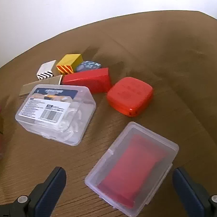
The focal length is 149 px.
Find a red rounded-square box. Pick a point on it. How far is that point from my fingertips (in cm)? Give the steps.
Where the fingertips would meet: at (119, 165), depth ≈ 13.1 cm
Red rounded-square box: at (130, 99), depth ≈ 18.5 cm
Ahead = object depth − fingertip depth = 18.5 − 13.1 = 5.4 cm
Right of the fingertips ≈ 1.4 cm
Down from the fingertips ≈ -6.9 cm
Total distance = √(ahead² + right² + down²) = √(5.4² + 1.4² + (-6.9)²) = 8.9 cm
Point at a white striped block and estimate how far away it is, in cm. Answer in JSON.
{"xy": [46, 71], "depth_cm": 23.5}
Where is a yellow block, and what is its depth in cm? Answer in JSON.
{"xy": [69, 62], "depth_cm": 22.6}
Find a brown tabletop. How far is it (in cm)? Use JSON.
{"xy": [204, 109], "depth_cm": 17.8}
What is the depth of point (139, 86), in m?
0.194
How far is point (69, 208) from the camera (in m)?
0.137
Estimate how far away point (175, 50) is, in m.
0.260
